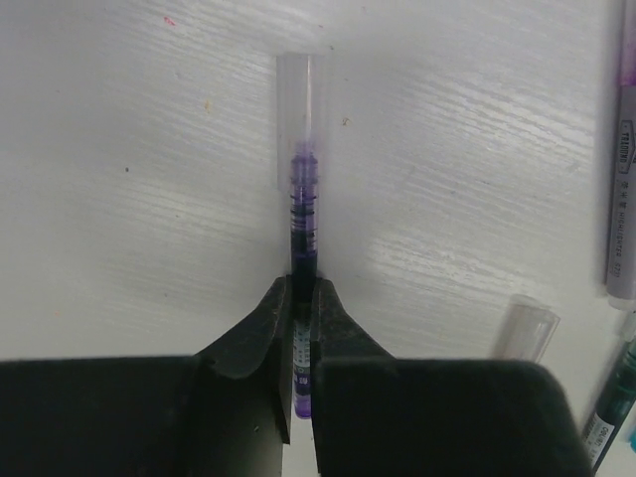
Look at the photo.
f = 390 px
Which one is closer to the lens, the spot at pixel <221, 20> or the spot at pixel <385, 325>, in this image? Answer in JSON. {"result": "spot at pixel <221, 20>"}
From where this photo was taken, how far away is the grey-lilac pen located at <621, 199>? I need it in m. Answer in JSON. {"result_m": 0.133}
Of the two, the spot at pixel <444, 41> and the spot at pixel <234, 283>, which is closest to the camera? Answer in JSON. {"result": "spot at pixel <444, 41>"}
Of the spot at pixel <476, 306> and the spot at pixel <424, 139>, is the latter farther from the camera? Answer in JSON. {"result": false}
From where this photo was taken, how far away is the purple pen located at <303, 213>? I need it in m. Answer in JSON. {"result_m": 0.135}
